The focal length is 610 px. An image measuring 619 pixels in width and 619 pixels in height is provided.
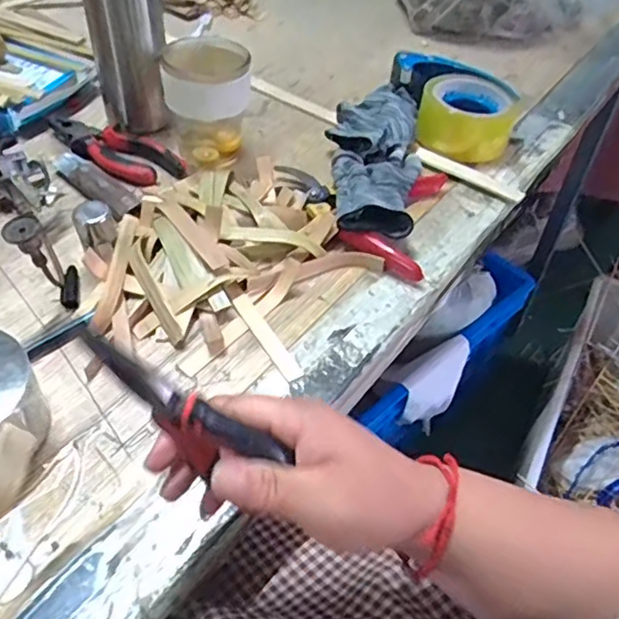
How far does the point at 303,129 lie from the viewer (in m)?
0.70

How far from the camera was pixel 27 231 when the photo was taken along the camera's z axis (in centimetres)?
44.9

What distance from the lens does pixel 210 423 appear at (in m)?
0.30

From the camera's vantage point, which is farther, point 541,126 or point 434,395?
point 434,395

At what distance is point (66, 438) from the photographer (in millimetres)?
427

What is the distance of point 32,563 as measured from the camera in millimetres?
370

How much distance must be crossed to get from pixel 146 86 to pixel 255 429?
0.48m

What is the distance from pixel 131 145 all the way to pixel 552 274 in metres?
0.99

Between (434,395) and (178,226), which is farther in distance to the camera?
(434,395)

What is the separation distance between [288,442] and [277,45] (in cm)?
68.5

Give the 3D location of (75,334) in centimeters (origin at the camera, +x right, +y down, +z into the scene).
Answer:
(-18.6, 2.0, 48.8)

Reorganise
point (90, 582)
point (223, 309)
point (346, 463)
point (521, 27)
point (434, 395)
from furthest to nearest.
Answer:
point (434, 395)
point (521, 27)
point (223, 309)
point (90, 582)
point (346, 463)

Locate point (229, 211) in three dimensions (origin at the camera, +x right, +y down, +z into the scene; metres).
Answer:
(-0.075, -0.091, 0.570)

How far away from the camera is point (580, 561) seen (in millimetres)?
318

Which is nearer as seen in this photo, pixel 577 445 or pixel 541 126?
pixel 541 126

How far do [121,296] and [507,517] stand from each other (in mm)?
334

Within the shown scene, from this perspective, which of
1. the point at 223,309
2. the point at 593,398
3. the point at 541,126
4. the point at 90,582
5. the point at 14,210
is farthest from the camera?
the point at 593,398

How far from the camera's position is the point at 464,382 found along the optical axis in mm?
1031

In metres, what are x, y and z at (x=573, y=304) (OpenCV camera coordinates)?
(0.578, -0.010, 1.344)

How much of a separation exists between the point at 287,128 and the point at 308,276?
24.4cm

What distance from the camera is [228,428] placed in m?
0.30

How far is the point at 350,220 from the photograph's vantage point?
55.1cm

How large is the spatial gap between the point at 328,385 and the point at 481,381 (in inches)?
25.02
